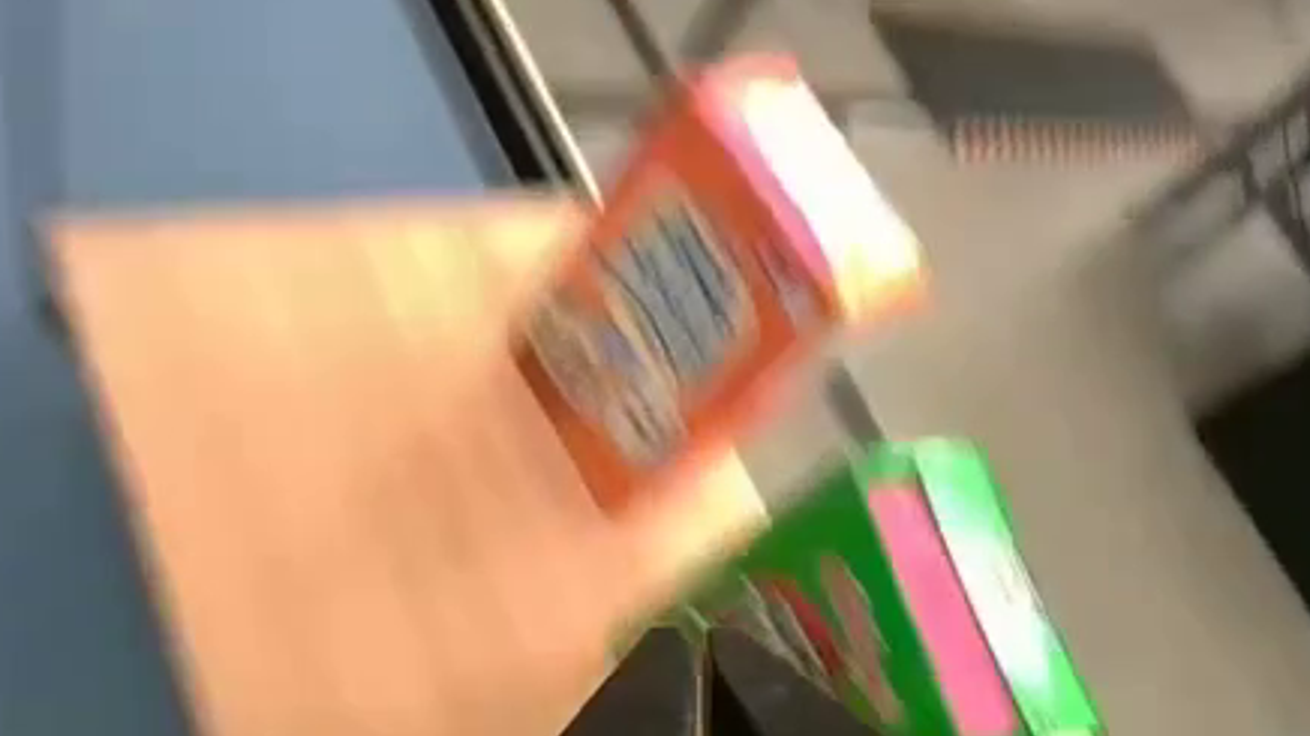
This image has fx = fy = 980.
Query: Give the depth of the orange cereal box @ (743, 250) relative to the camera. Roughly is fine.
Result: 0.24 m.
Query: width of the orange cereal box @ (743, 250)? Roughly is fine.
Result: 0.07 m.
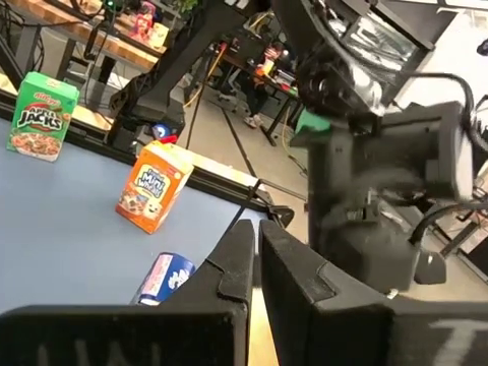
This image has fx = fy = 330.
Query: Give the depth of the green cereal box relative to the camera. Roughly is fine.
Result: 0.51 m.
